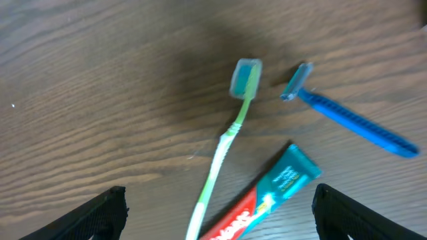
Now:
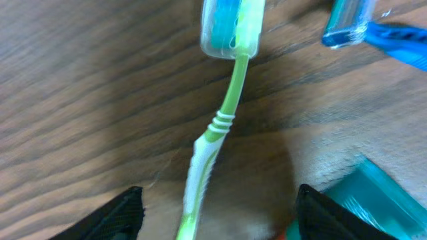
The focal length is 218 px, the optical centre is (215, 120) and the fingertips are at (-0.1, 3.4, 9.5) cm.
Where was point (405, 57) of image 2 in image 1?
[318, 109]
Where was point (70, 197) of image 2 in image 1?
[144, 159]
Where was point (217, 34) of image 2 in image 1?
[237, 87]
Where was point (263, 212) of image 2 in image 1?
[250, 169]
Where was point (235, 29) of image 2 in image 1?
[246, 86]
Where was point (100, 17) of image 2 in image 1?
[182, 70]
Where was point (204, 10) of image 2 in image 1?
[233, 76]
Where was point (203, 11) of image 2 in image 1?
[232, 77]
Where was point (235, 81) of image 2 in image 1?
[243, 109]
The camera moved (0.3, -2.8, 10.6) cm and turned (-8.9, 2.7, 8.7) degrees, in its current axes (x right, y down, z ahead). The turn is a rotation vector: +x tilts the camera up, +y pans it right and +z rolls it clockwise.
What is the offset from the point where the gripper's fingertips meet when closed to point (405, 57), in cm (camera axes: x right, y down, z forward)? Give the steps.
In image 1: (318, 109)
Lens distortion: small
Corrected for the turn = (318, 109) rotated by (8.9, -2.7, -8.7) degrees = (303, 60)
Shift in x = 303 − 405 = -102 px
Pixels from centre = 303 − 215 = 88 px
Depth = (focal length × move right − pixels from centre × move ahead) ÷ shift = (218 × 0.3 − 88 × 10.6) ÷ (-102) = (65.4 − 932.8) ÷ (-102) = -867.4 ÷ (-102) = 8.5 cm
Right of the camera ≈ 7.6 cm
Down from the camera ≈ -2.5 cm
From the fingertips = (right, down, depth) − fingertips = (7.6, -2.5, 8.5) − (-0.1, 3.4, 9.5) = (7.7, -5.9, -1.0) cm
Between the fingers? no
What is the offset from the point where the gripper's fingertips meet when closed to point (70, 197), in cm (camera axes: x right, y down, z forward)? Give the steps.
In image 1: (144, 159)
Lens distortion: small
Corrected for the turn = (144, 159) rotated by (8.9, -2.7, -8.7) degrees = (138, 136)
Shift in x = 138 − 70 = 68 px
Pixels from centre = 138 − 215 = -77 px
Depth = (focal length × move right − pixels from centre × move ahead) ÷ shift = (218 × 0.3 − (-77) × 10.6) ÷ 68 = (65.4 − (-816.2)) ÷ 68 = 881.6 ÷ 68 = 13.0 cm
Right of the camera ≈ -8.8 cm
Down from the camera ≈ 4.7 cm
From the fingertips = (right, down, depth) − fingertips = (-8.8, 4.7, 13.0) − (-0.1, 3.4, 9.5) = (-8.7, 1.3, 3.5) cm
Between the fingers? no
